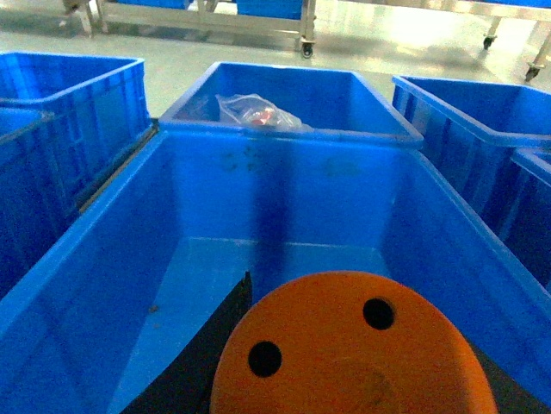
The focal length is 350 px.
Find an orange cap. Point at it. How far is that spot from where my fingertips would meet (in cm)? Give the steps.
Where the fingertips would meet: pixel (312, 293), depth ≈ 10.1 cm
Orange cap: pixel (353, 348), depth ≈ 6.1 cm
Forward = object depth - fingertip depth = 6.1 - 10.1 = -4.0 cm
Right of the fingertips ≈ 0.4 cm
Down from the fingertips ≈ 0.1 cm
Distance = √(forward² + right² + down²) = √((-4.0)² + 0.4² + 0.1²) = 4.0 cm
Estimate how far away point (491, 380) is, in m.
0.065
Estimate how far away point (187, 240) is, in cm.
49.0
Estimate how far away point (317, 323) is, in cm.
6.4
